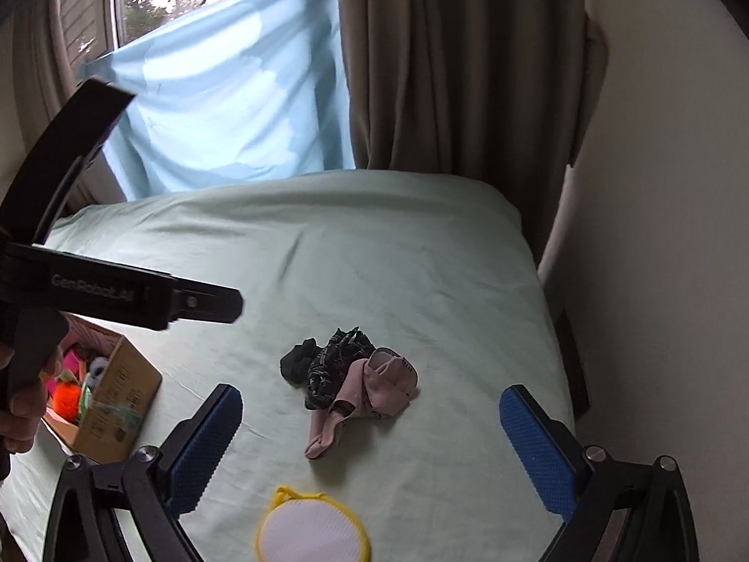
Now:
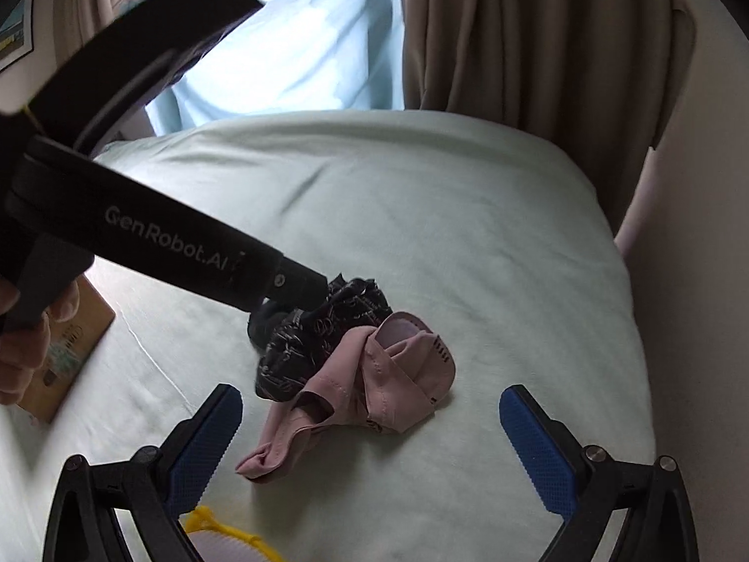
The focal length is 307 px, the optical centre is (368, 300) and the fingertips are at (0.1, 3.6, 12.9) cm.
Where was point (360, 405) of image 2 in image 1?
[366, 404]
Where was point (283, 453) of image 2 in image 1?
[331, 438]
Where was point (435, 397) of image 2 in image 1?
[408, 393]
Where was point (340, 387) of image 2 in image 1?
[355, 395]
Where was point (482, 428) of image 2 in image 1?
[439, 406]
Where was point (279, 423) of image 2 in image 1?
[324, 421]
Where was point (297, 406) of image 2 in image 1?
[333, 409]
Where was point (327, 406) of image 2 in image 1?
[349, 406]
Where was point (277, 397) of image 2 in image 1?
[321, 407]
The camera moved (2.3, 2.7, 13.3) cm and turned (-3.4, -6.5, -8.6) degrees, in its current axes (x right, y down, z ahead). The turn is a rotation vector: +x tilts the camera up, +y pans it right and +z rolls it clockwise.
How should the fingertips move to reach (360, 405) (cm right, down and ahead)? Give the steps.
In image 1: (366, 404)
Lens distortion: small
Without the rotation = (366, 404) rotated by (3.4, 6.5, 8.6) degrees = (387, 386)
Disparity in x = 387 - 360 = 27 px
Pixels from centre = 387 - 368 = 19 px
Depth = (focal length * move right - pixels from centre * move ahead) / disparity = (307 * 2.3 - 19 * 13.3) / 27 = (706.1 - 252.7) / 27 = 453.4 / 27 = 16.8 cm
Right of the camera ≈ -0.4 cm
Down from the camera ≈ 6.0 cm
From the fingertips = (right, down, depth) - fingertips = (-0.4, 6.0, 16.8) - (0.1, 3.6, 12.9) = (-0.5, 2.4, 3.9) cm
Is that point where the fingertips would close? no
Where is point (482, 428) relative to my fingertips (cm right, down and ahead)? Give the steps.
In image 1: (439, 406)
Lens distortion: too large to triangulate
Estimated depth ≈ 17.1 cm
Right of the camera ≈ 7.2 cm
Down from the camera ≈ 8.0 cm
From the fingertips = (right, down, depth) - fingertips = (7.2, 8.0, 17.1) - (0.1, 3.6, 12.9) = (7.1, 4.4, 4.2) cm
Is that point where the fingertips would close? no
